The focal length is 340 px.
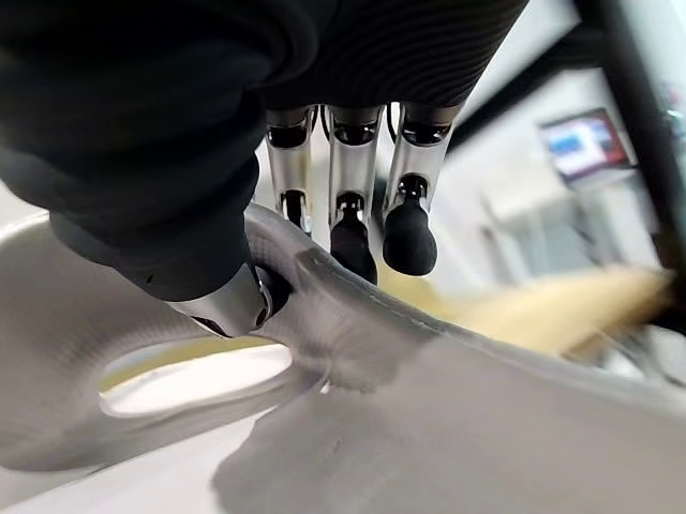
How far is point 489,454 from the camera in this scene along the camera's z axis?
0.324 ft

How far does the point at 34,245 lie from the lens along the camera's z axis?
0.116 metres

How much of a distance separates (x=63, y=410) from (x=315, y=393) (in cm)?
10.2

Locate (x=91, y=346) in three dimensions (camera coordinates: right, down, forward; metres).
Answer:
(-0.095, 0.029, 0.137)

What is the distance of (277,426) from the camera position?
0.440ft

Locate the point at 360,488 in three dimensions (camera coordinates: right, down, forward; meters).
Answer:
(0.010, 0.065, 0.102)

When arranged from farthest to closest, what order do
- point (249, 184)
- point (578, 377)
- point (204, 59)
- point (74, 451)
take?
point (74, 451), point (578, 377), point (249, 184), point (204, 59)

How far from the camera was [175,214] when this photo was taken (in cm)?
6.1

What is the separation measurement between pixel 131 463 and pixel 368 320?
0.377ft

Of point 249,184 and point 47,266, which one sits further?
point 47,266

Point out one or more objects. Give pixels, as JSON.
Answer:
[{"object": "small lit screen", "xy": [583, 146]}]

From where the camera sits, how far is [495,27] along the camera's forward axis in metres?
0.064

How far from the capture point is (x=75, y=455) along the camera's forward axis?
13.8 cm

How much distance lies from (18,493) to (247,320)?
5.12 inches

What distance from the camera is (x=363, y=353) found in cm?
12.0

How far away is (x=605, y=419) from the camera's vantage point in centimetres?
9.1

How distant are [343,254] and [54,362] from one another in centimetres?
12.1

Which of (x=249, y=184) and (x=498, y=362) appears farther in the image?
(x=498, y=362)
